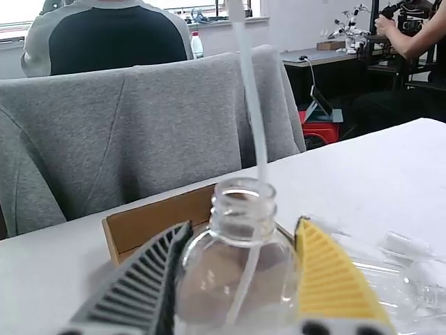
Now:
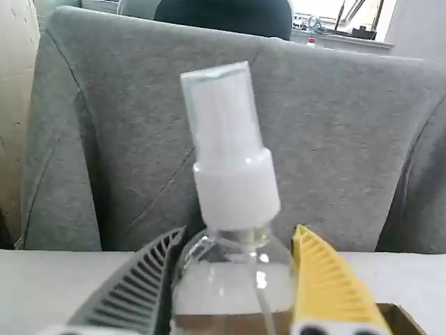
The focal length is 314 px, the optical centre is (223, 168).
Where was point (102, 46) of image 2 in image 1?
[29, 100]
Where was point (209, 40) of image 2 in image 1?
[93, 79]
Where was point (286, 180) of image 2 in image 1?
[167, 145]
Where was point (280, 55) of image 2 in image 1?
[137, 77]
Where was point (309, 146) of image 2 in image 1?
[174, 122]
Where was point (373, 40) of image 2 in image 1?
[251, 16]
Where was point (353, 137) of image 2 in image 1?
[197, 109]
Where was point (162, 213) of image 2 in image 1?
[101, 190]
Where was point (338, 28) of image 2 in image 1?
[219, 14]
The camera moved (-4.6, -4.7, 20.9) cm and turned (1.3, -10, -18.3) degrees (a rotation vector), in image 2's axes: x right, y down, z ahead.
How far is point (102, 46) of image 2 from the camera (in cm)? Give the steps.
In image 1: (29, 100)
Lens distortion: small
With the camera's turn undone = (29, 100) rotated by (-1.3, 10, 18.3) degrees = (125, 68)
Parallax in x = 125 - 102 = 23 px
Pixels from centre = 125 - 223 = -98 px
Depth = (focal length · move right - pixels from centre · move ahead) / parallax = (314 · (-4.6) - (-98) · 20.9) / 23 = (-1444.4 - (-2048.2)) / 23 = 603.8 / 23 = 26.3 cm
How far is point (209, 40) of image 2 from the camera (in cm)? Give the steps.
In image 1: (93, 79)
Lens distortion: small
With the camera's turn undone = (93, 79) rotated by (-1.3, 10, 18.3) degrees = (184, 65)
Parallax in x = 184 - 209 = -25 px
Pixels from centre = 184 - 223 = -39 px
Depth = (focal length · move right - pixels from centre · move ahead) / parallax = (314 · (-4.6) - (-39) · 20.9) / (-25) = (-1444.4 - (-815.1)) / (-25) = -629.3 / (-25) = 25.2 cm
